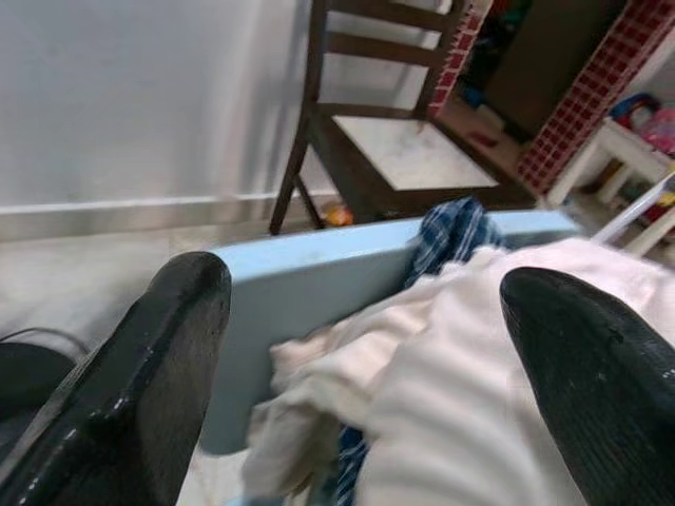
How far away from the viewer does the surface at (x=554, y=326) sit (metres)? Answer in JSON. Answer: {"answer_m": 0.082}
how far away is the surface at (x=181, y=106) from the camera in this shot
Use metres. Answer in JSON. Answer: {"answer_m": 0.900}
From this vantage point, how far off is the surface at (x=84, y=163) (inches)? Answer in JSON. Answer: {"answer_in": 34.7}
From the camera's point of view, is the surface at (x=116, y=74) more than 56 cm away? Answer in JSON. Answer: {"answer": true}
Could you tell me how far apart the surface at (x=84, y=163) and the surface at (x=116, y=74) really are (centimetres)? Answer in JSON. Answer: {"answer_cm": 20.0}
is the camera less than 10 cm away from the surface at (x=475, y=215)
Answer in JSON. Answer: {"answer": false}
